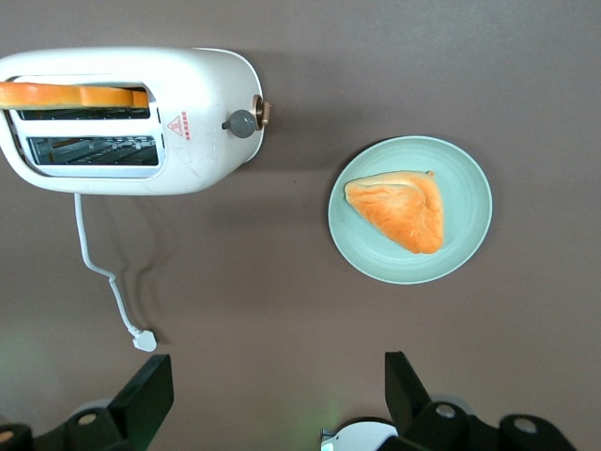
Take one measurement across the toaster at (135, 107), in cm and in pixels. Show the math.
Real span: about 12.8 cm
Edge pixels: (135, 47), (135, 194)
Apparent span = 194 - 47 = 147 px
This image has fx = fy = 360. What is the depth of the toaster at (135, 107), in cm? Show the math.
Distance = focal length * real span / apparent span = 360 * 12.8 / 147 = 31.3 cm
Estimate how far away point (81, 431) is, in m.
0.089
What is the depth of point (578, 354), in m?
0.523
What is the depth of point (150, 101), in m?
0.305
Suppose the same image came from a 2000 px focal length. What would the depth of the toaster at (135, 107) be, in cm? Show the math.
Distance = focal length * real span / apparent span = 2000 * 12.8 / 147 = 174.1 cm
